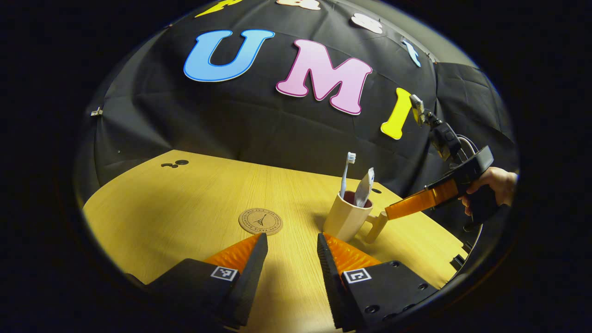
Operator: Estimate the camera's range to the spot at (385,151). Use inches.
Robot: ~26.3 in
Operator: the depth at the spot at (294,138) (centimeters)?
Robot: ~57.6 cm
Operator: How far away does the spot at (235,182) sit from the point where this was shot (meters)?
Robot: ~0.415 m
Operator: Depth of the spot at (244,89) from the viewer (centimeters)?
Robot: ~42.9 cm
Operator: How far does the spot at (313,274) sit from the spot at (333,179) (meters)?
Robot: ~0.532 m
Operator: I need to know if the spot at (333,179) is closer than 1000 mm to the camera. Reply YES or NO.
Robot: YES
